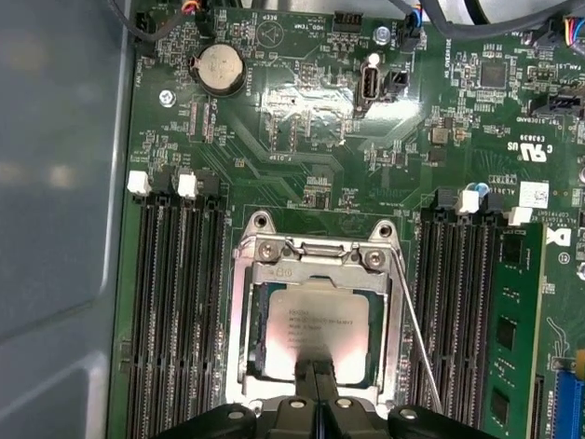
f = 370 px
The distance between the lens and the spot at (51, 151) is 4.7 in.
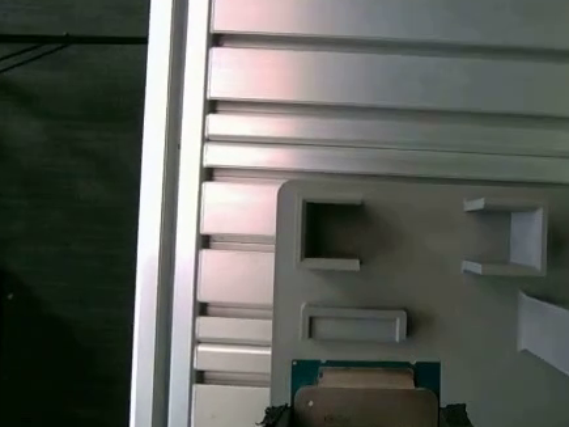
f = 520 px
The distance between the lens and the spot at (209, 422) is 12.2 in.
